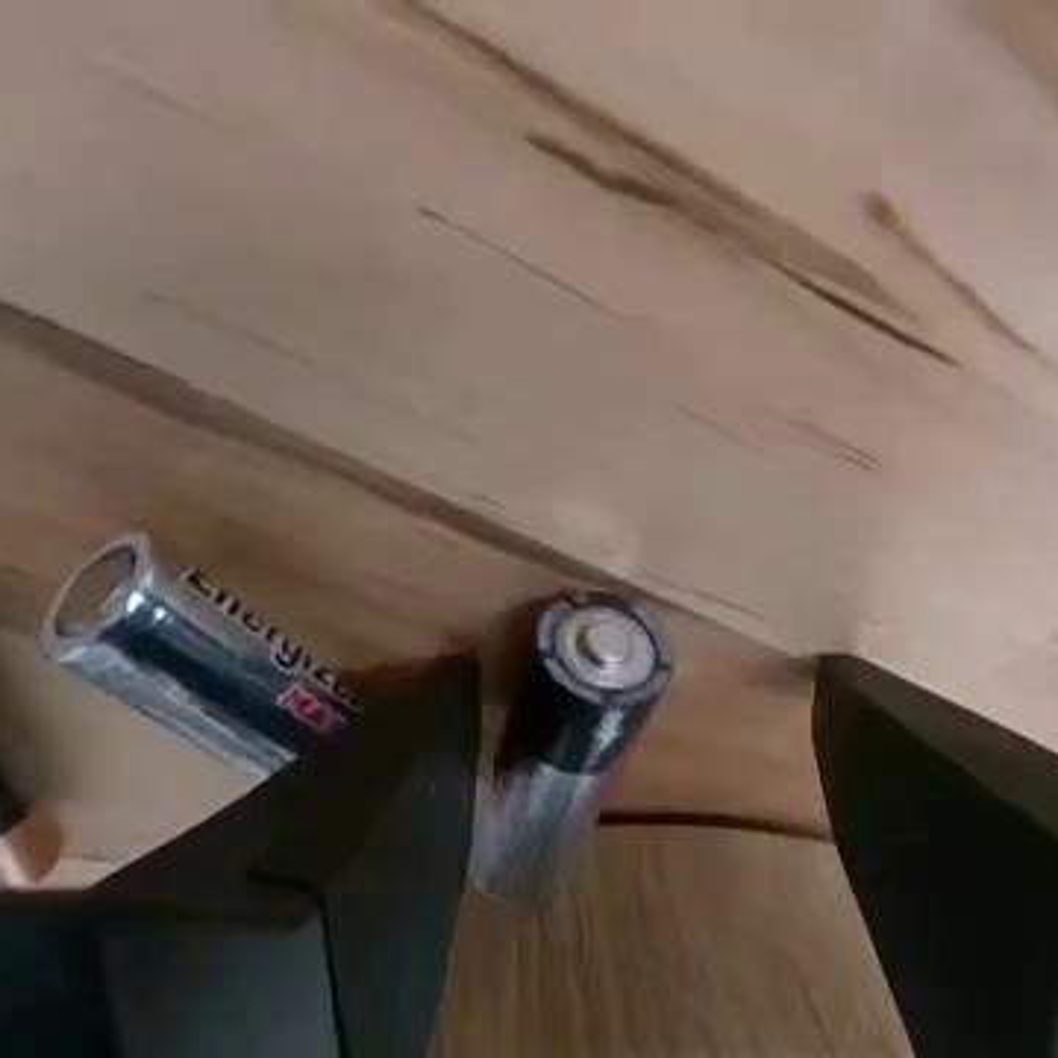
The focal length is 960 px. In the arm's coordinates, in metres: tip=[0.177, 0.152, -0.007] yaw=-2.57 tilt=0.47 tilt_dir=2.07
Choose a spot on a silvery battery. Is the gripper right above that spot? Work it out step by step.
Silvery battery: pixel (571, 703)
Going straight down, the gripper lands at: (663, 660)
Gap right in the picture ≈ -0.010 m
Gap up in the picture ≈ 0.010 m (measured parallel to the ground, though from here the point appears below the landing spot)
Picture right, in the arm's axes = (cos(yaw), sin(yaw)) = (cos(-2.57), sin(-2.57)) = (-0.841, -0.541)
Picture up, in the arm's axes = (-sin(yaw), cos(yaw)) = (0.541, -0.841)
Move = gap right · picture right + gap up · picture up = -0.010 · (-0.841, -0.541) + 0.010 · (0.541, -0.841) = (0.014, -0.003) m
Target = tip + move = (0.177, 0.152) + (0.014, -0.003) = (0.191, 0.149) m
Length of the move = √(0.014² + (-0.003)²) = 0.014 m
Lined up (within 0.02 m)? 0.014 < 0.02, so yes
